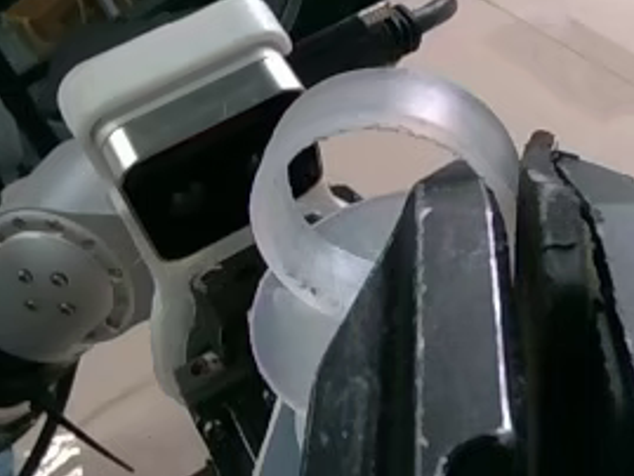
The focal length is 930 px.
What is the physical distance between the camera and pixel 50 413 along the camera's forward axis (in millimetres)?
381

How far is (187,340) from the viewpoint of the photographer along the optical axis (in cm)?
23.2

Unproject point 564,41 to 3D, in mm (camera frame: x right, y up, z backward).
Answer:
(157, 124, -577)

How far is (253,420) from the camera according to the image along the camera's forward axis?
0.699ft

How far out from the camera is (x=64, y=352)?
1.082 feet

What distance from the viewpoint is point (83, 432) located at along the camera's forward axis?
0.468m

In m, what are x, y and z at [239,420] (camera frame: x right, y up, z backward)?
(-0.017, -0.040, -0.214)

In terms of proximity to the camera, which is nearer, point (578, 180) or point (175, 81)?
point (578, 180)

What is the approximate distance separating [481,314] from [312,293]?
0.059 metres

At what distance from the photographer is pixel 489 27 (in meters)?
0.635

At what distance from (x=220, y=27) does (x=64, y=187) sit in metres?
0.124

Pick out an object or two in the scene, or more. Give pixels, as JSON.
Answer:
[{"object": "plunger ring", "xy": [366, 151]}]

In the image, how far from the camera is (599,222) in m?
0.077

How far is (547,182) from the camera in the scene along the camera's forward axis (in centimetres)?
8.4

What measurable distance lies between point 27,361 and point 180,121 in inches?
6.91
